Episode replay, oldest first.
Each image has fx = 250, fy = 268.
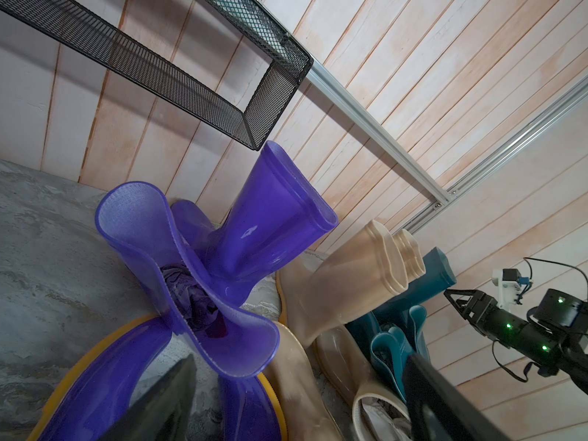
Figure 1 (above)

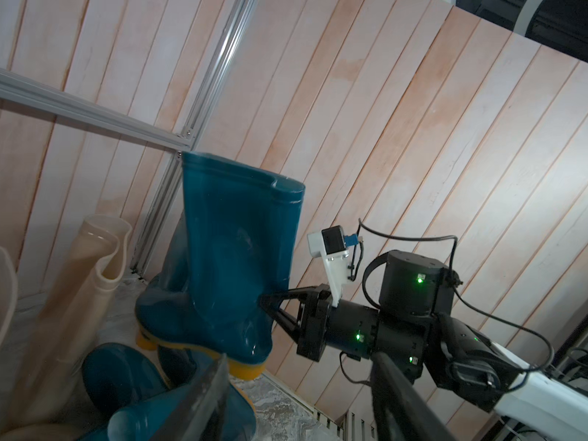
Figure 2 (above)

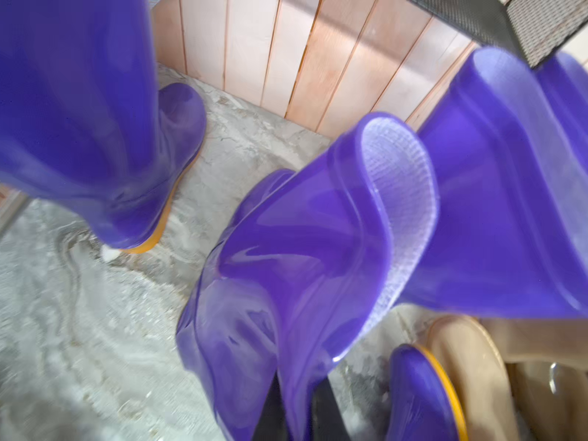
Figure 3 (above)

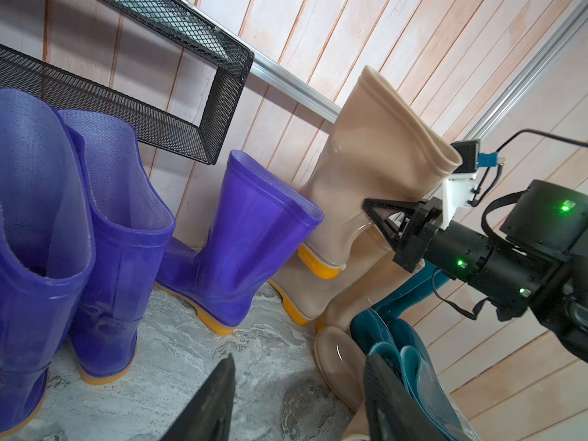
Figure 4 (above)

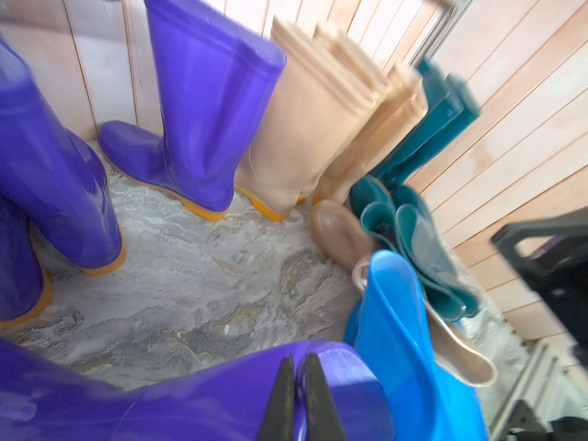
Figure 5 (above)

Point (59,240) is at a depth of 0.265 metres.
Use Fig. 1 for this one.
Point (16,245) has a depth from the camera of 0.325 metres.
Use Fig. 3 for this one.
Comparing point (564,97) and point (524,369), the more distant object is point (524,369).
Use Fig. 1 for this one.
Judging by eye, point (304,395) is 0.345 metres from the camera.
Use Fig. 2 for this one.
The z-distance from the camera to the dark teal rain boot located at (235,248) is 0.314 metres.
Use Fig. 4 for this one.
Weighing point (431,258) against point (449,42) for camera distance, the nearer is point (431,258).
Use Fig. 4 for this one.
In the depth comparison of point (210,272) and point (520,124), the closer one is point (210,272).
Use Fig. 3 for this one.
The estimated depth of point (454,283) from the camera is 0.167 metres.
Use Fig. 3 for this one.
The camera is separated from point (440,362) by 0.291 metres.
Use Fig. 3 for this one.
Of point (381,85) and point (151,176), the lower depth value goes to point (151,176).
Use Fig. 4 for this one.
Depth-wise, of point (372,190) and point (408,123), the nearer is point (408,123).
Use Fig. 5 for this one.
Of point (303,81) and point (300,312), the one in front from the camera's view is point (303,81).
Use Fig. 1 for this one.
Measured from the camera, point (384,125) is 0.584 metres away.
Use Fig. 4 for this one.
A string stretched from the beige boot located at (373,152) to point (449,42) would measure 0.445 metres.
